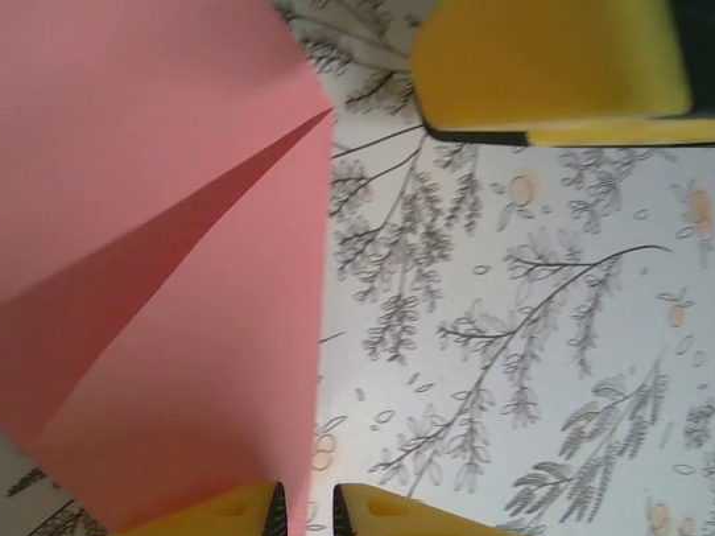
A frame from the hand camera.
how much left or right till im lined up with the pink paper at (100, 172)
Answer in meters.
Left: 0.040 meters
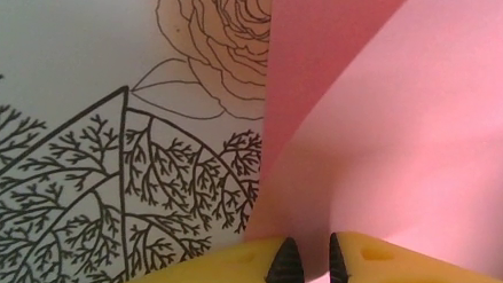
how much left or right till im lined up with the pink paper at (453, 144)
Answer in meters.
Right: 0.033 meters
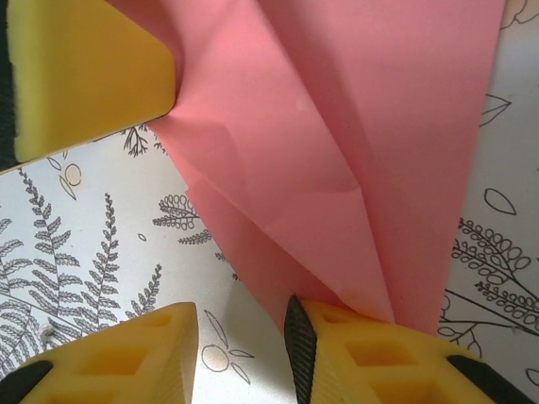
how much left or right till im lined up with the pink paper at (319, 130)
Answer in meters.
Right: 0.016 meters
